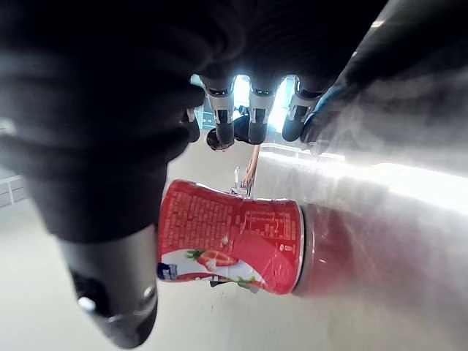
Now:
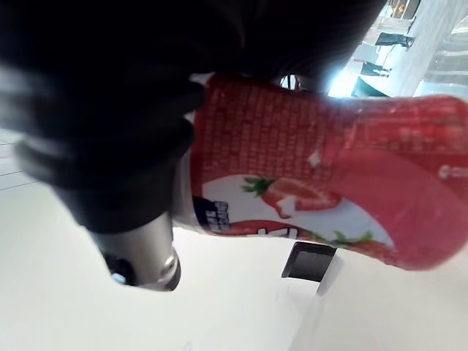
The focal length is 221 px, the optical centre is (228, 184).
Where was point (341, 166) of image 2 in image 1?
moved
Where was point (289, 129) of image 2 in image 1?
moved
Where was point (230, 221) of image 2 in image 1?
moved
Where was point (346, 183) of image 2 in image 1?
moved
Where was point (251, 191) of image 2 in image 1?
moved
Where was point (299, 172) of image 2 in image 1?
moved
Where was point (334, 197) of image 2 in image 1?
moved
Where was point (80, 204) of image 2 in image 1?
on the gripper
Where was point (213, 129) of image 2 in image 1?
moved
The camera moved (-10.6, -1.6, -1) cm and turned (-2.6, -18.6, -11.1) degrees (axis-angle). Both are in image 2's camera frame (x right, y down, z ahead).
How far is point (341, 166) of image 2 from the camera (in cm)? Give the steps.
Same point in image 1: it moved, so can't triangulate
Depth by eye: about 6.8 cm
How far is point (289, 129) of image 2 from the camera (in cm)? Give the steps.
Same point in image 1: it moved, so can't triangulate
Depth by eye: about 7.0 cm
